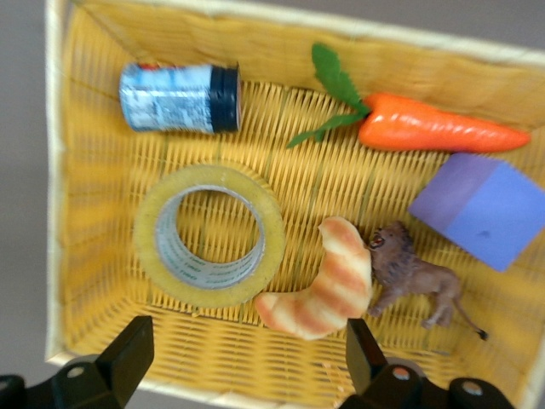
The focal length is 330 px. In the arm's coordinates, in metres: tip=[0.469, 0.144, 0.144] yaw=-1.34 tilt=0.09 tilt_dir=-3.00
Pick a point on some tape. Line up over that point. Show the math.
Tape: pixel (210, 235)
Where the gripper would land: (260, 261)
Gap right in the picture ≈ -0.046 m
Gap up in the picture ≈ 0.005 m
Picture right, in the arm's axes = (cos(yaw), sin(yaw)) = (cos(-1.34), sin(-1.34)) = (0.229, -0.973)
Picture up, in the arm's axes = (-sin(yaw), cos(yaw)) = (0.973, 0.229)
Move = gap right · picture right + gap up · picture up = -0.046 · (0.229, -0.973) + 0.005 · (0.973, 0.229) = (-0.006, 0.046) m
Target = tip + move = (0.469, 0.144) + (-0.006, 0.046) = (0.463, 0.190) m
Distance to move = √((-0.006)² + 0.046²) = 0.046 m
Lined up already (within 0.02 m)? 0.046 ≥ 0.02, so no
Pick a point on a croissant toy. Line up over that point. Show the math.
Croissant toy: pixel (329, 285)
Where the gripper would land: (260, 261)
Gap right in the picture ≈ 0.056 m
Gap up in the picture ≈ -0.030 m
Picture right, in the arm's axes = (cos(yaw), sin(yaw)) = (cos(-1.34), sin(-1.34)) = (0.229, -0.973)
Picture up, in the arm's axes = (-sin(yaw), cos(yaw)) = (0.973, 0.229)
Move = gap right · picture right + gap up · picture up = 0.056 · (0.229, -0.973) + (-0.030) · (0.973, 0.229) = (-0.016, -0.061) m
Target = tip + move = (0.469, 0.144) + (-0.016, -0.061) = (0.453, 0.083) m
Distance to move = √((-0.016)² + (-0.061)²) = 0.063 m
Lined up already (within 0.02 m)? 0.063 ≥ 0.02, so no
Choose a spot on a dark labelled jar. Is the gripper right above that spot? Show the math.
Dark labelled jar: pixel (178, 97)
Where the gripper would land: (260, 261)
Gap right in the picture ≈ -0.052 m
Gap up in the picture ≈ 0.119 m
Picture right, in the arm's axes = (cos(yaw), sin(yaw)) = (cos(-1.34), sin(-1.34)) = (0.229, -0.973)
Picture up, in the arm's axes = (-sin(yaw), cos(yaw)) = (0.973, 0.229)
Move = gap right · picture right + gap up · picture up = -0.052 · (0.229, -0.973) + 0.119 · (0.973, 0.229) = (0.104, 0.078) m
Target = tip + move = (0.469, 0.144) + (0.104, 0.078) = (0.573, 0.222) m
Distance to move = √(0.104² + 0.078²) = 0.130 m
Lined up (within 0.02 m)? 0.130 ≥ 0.02, so no
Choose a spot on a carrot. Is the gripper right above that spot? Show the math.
Carrot: pixel (434, 128)
Where the gripper would land: (260, 261)
Gap right in the picture ≈ 0.129 m
Gap up in the picture ≈ 0.097 m
Picture right, in the arm's axes = (cos(yaw), sin(yaw)) = (cos(-1.34), sin(-1.34)) = (0.229, -0.973)
Picture up, in the arm's axes = (-sin(yaw), cos(yaw)) = (0.973, 0.229)
Move = gap right · picture right + gap up · picture up = 0.129 · (0.229, -0.973) + 0.097 · (0.973, 0.229) = (0.124, -0.103) m
Target = tip + move = (0.469, 0.144) + (0.124, -0.103) = (0.593, 0.041) m
Distance to move = √(0.124² + (-0.103)²) = 0.161 m
Lined up (within 0.02 m)? 0.161 ≥ 0.02, so no
